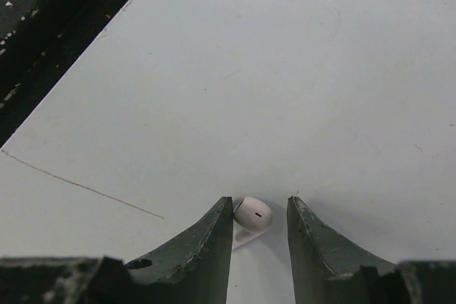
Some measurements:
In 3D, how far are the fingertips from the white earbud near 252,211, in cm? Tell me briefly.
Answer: Something like 0.6 centimeters.
